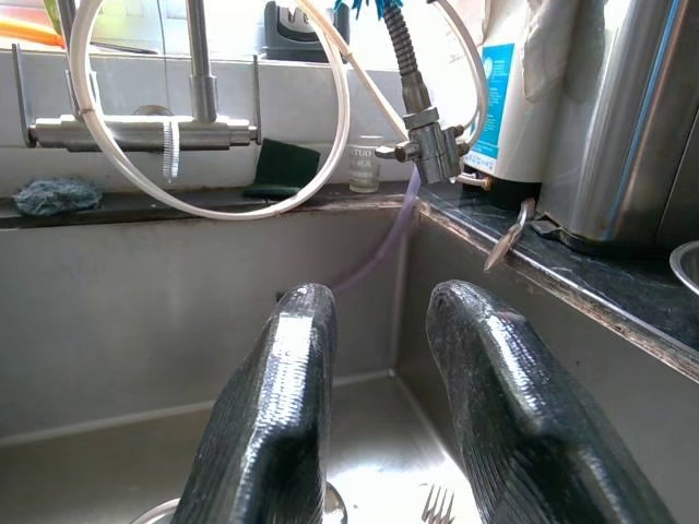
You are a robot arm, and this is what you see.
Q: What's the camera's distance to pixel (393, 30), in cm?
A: ~29.0 centimeters
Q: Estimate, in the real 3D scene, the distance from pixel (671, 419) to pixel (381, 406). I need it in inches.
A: ~12.6 inches
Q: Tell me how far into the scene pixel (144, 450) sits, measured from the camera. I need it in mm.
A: ~433 millimeters
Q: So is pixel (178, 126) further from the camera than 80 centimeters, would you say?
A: nope
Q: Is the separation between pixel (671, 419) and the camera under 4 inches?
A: nope
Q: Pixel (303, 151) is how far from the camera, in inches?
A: ~18.4 inches
